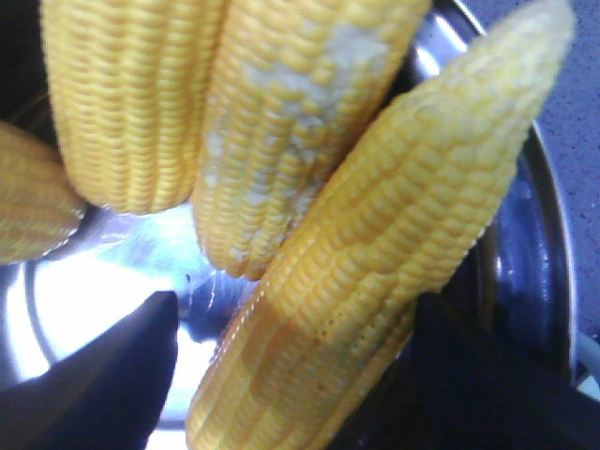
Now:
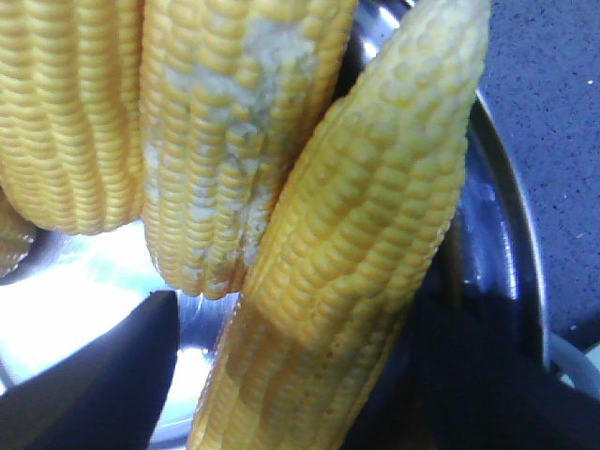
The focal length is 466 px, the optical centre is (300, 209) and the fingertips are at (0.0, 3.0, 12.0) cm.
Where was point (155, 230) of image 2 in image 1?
[207, 213]
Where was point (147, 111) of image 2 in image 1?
[218, 102]
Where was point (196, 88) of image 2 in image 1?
[272, 84]
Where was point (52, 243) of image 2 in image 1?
[99, 221]
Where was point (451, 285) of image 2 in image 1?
[484, 278]
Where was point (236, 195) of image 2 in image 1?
[292, 182]
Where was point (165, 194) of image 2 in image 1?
[223, 180]
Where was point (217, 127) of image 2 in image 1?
[285, 120]
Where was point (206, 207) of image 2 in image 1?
[262, 193]
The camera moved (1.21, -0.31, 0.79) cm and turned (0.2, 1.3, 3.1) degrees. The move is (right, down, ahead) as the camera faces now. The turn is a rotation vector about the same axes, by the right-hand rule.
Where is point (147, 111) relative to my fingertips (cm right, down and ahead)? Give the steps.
Same point in image 1: (218, 102)
Lens distortion: small
With the camera's turn undone = (218, 102) rotated by (-0.2, -1.3, -3.1) degrees = (201, 108)
Disparity in x = 201 - 147 = 54 px
Pixels from centre = 201 - 300 = -99 px
Depth = (focal length × move right - pixels from centre × move ahead) / disparity = (466 × 1.21 - (-99) × 0.79) / 54 = (563.86 - (-78.21)) / 54 = 642.07 / 54 = 11.9 cm
Right of the camera = (x - centre x) × depth / focal length = (147 - 300) × 11.9 / 466 = -3.9 cm
Down from the camera = (y - centre y) × depth / focal length = (111 - 209) × 11.9 / 466 = -2.5 cm
From the fingertips = (right, down, depth) - fingertips = (-3.9, -2.5, 11.9) - (0.0, 3.0, 12.0) = (-3.9, -5.5, -0.1) cm
Between the fingers? no
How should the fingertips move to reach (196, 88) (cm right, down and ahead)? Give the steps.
Same point in image 1: (272, 84)
Lens distortion: small
With the camera's turn undone = (272, 84) rotated by (-0.2, -1.3, -3.1) degrees = (255, 88)
Disparity in x = 255 - 196 = 59 px
Pixels from centre = 255 - 300 = -45 px
Depth = (focal length × move right - pixels from centre × move ahead) / disparity = (466 × 1.21 - (-45) × 0.79) / 59 = (563.86 - (-35.55)) / 59 = 599.41 / 59 = 10.2 cm
Right of the camera = (x - centre x) × depth / focal length = (196 - 300) × 10.2 / 466 = -2.3 cm
Down from the camera = (y - centre y) × depth / focal length = (88 - 209) × 10.2 / 466 = -2.6 cm
From the fingertips = (right, down, depth) - fingertips = (-2.3, -2.6, 10.2) - (0.0, 3.0, 12.0) = (-2.3, -5.6, -1.8) cm
Between the fingers? no
